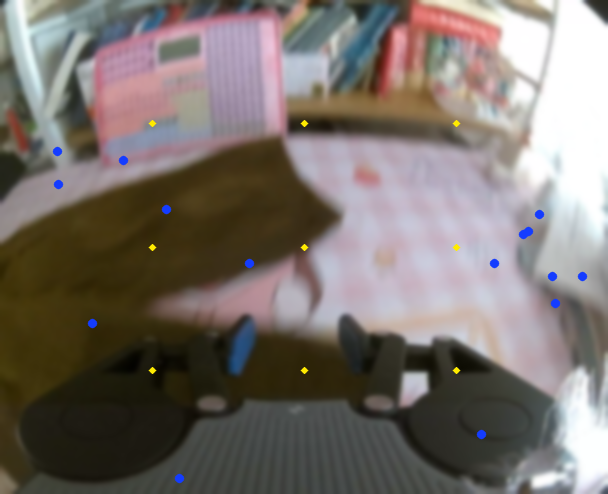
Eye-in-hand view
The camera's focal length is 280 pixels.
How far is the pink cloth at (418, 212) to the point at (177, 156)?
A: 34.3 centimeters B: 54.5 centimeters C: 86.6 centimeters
A
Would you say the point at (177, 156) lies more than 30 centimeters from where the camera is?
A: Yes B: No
A
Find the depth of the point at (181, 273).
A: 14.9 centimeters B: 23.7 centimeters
B
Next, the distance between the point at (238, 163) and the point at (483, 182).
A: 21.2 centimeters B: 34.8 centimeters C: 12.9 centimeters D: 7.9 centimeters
B
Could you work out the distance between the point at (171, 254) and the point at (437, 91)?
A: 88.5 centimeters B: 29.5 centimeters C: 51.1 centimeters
C
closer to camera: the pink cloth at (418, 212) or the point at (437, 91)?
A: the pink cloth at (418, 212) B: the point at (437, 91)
A
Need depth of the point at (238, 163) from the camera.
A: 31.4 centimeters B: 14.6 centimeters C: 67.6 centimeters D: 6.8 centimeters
A
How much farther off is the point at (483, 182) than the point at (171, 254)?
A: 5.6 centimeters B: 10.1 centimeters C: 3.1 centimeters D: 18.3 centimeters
B
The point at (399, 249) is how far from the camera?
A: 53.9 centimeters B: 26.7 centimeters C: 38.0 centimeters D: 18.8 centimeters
B
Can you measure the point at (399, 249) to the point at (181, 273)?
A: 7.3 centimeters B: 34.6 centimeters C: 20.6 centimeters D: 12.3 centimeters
C
